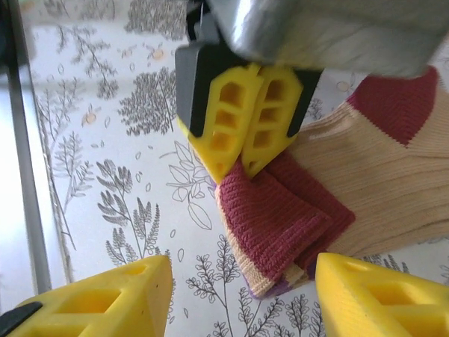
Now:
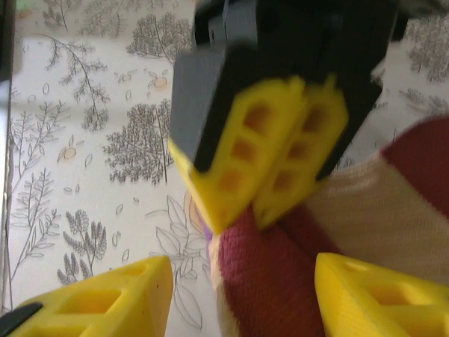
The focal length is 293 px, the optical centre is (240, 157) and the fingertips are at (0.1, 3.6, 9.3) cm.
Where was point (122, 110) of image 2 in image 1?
[129, 79]
